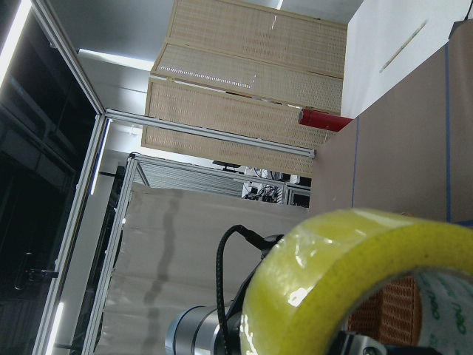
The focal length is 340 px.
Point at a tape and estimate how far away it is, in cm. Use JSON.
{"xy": [338, 257], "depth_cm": 16.6}
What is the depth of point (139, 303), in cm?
185.8
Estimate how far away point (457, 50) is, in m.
0.701
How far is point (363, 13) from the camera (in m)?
1.504
